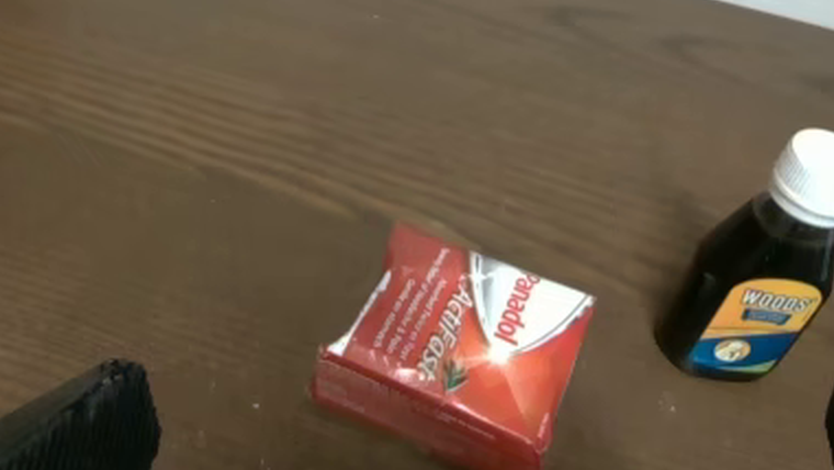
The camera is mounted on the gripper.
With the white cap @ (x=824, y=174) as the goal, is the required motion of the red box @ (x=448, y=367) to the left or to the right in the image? right
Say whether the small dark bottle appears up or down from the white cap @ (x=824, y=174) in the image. down
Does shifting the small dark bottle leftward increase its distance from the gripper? no
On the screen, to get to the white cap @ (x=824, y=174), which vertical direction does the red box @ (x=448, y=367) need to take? up
